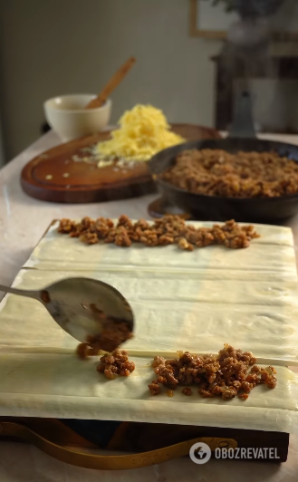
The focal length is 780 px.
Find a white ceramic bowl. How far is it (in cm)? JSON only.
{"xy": [76, 115], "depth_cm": 157.1}
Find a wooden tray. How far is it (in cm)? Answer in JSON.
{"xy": [90, 175], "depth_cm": 142.1}
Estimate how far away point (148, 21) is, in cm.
155.5
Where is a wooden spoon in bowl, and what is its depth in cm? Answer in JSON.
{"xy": [111, 84], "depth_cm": 156.6}
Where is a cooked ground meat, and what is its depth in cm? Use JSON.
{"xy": [158, 233], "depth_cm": 117.8}
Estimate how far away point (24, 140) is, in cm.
172.8
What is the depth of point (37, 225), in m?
1.301
